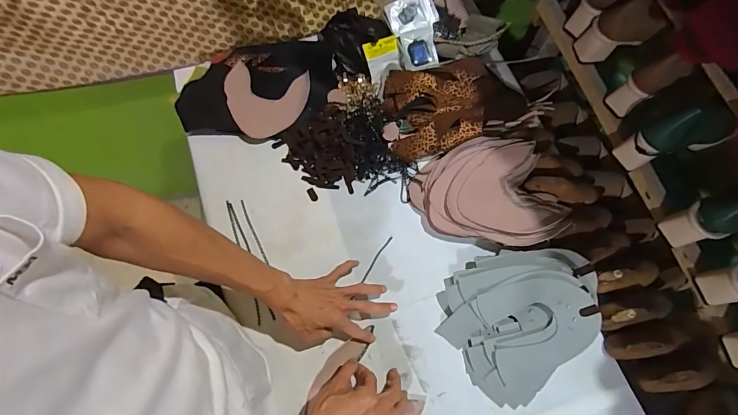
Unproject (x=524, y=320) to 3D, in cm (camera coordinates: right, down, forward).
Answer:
(24.3, 17.8, 59.1)

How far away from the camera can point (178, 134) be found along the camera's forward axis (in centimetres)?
111.4

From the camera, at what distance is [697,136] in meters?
0.54

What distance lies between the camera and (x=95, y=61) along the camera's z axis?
33.88 inches

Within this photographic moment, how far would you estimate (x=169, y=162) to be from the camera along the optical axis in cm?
113.9

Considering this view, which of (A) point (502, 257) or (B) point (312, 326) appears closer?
(B) point (312, 326)

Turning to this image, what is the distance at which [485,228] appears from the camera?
652 mm

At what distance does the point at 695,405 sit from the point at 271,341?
2.173 ft

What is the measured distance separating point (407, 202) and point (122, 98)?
0.85 metres

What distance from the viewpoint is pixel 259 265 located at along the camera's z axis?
48.2 centimetres

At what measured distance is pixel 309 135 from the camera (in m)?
0.72

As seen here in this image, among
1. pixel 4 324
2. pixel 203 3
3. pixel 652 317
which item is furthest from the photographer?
pixel 203 3

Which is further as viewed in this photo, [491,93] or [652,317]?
[491,93]

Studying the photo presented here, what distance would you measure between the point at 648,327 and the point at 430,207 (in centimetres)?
40.1

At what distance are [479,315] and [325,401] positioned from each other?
27.4 cm

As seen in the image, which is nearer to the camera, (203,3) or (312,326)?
(312,326)

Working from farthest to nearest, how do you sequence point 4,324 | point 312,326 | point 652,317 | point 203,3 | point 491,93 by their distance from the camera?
point 203,3 > point 491,93 > point 652,317 > point 312,326 > point 4,324

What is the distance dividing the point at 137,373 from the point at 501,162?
0.62 m

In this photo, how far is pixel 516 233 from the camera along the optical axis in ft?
2.10

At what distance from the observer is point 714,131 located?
53.9cm

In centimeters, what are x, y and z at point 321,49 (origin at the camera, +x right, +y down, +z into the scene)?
(-9.8, -32.7, 78.0)

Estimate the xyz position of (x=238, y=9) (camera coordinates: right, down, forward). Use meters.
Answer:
(-0.291, -0.440, 0.839)

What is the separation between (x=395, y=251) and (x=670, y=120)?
1.485 ft
